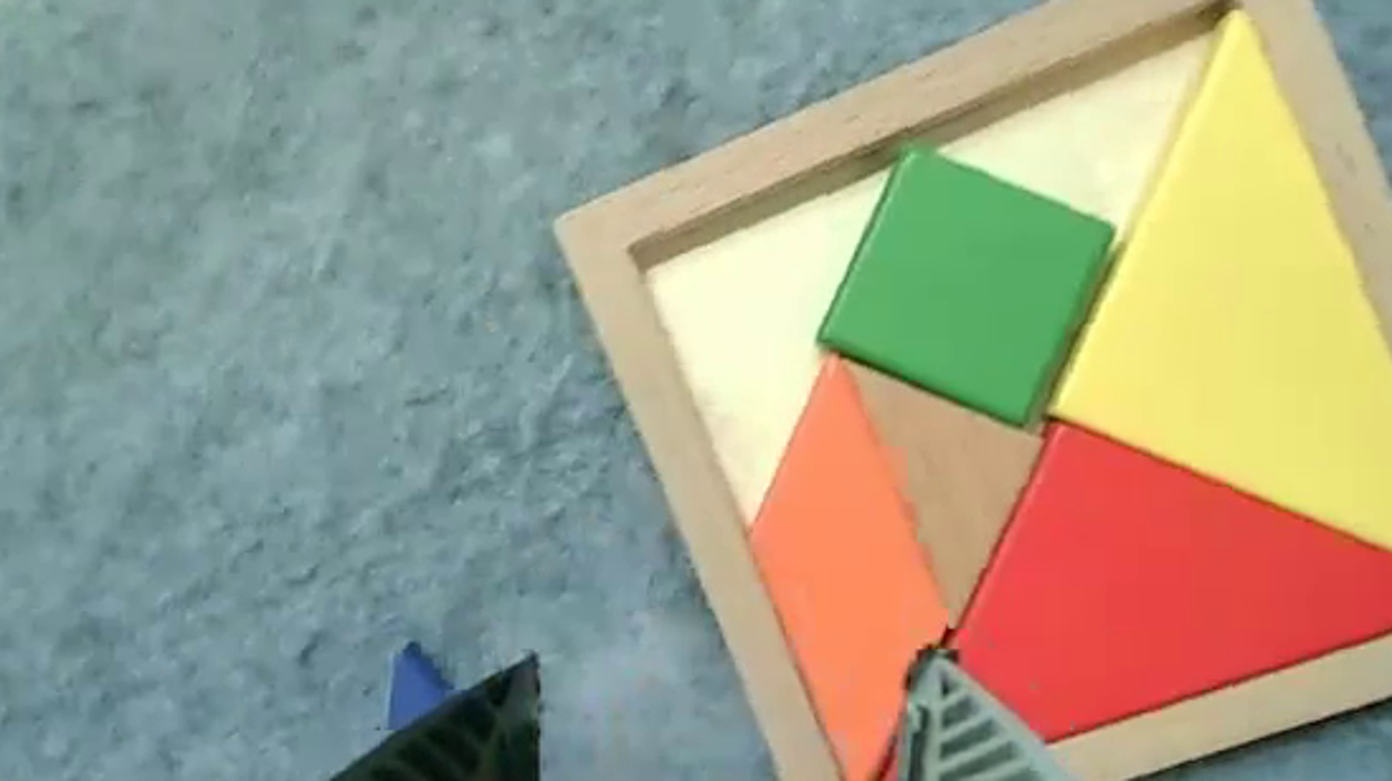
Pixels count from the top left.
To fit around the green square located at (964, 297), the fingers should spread thirty-five millimetres.
